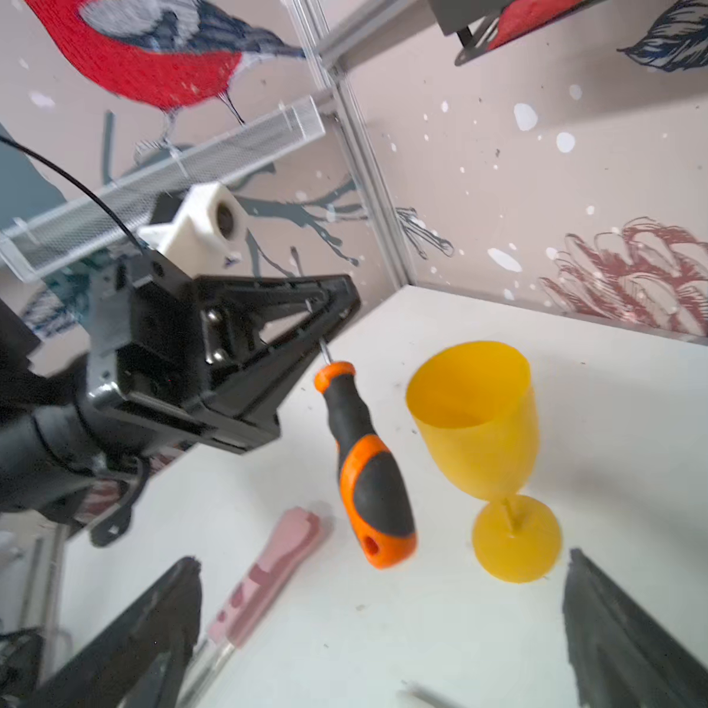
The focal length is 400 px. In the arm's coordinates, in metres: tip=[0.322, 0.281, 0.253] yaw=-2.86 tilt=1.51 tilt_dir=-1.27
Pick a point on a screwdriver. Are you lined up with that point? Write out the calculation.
Screwdriver: at (371, 472)
Going straight down, the gripper lands: below the picture
Gap right in the picture ≈ -0.011 m
Gap up in the picture ≈ 0.052 m
Picture right, in the arm's axes = (cos(yaw), sin(yaw)) = (cos(-2.86), sin(-2.86)) = (-0.961, -0.278)
Picture up, in the arm's axes = (-sin(yaw), cos(yaw)) = (0.278, -0.961)
Move = gap right × picture right + gap up × picture up = -0.011 × (-0.961, -0.278) + 0.052 × (0.278, -0.961) = (0.025, -0.047) m
Target = tip + move = (0.322, 0.281) + (0.025, -0.047) = (0.347, 0.234) m
Length of the move = √(0.025² + (-0.047)²) = 0.053 m
Lined up (within 0.02 m)? 0.053 ≥ 0.02, so no
